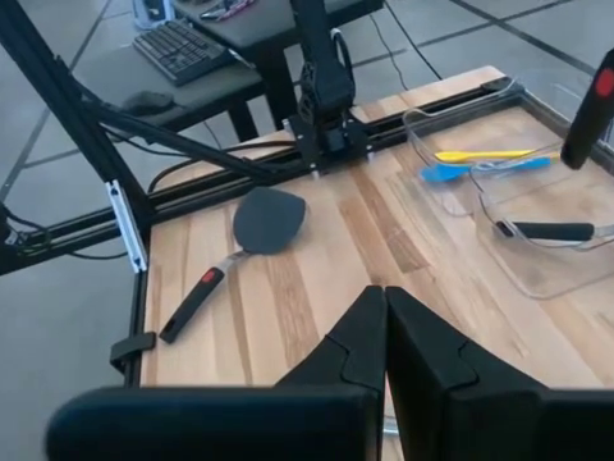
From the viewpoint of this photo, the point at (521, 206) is 0.59 meters away.
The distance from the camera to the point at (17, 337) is 1.91 meters.
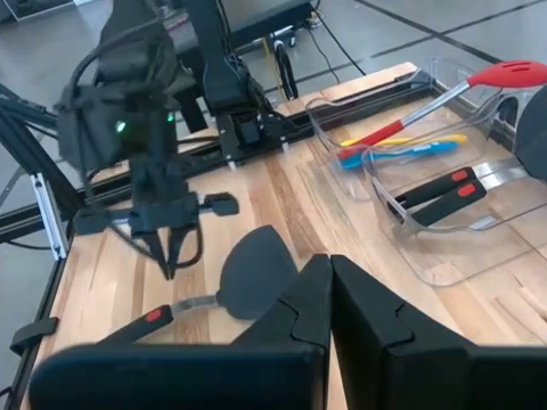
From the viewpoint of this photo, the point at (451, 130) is 0.61 meters away.
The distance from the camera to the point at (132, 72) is 0.36 meters.
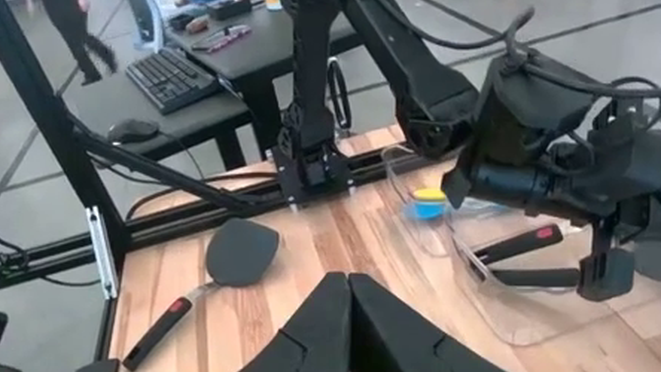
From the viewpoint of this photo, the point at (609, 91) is 0.38 meters away.
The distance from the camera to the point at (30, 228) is 2.64 meters.
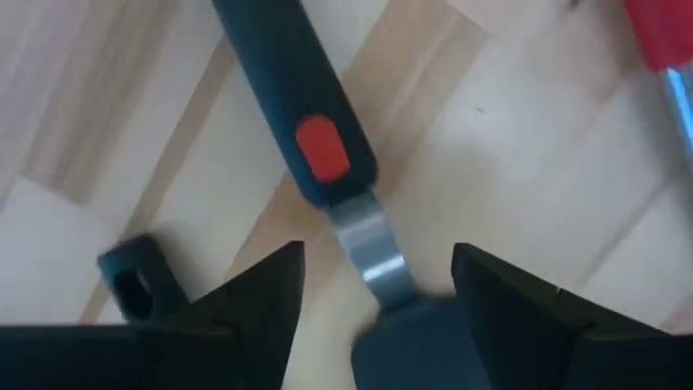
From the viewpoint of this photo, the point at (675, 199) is 0.14 meters away.
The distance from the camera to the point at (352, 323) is 0.15 meters.
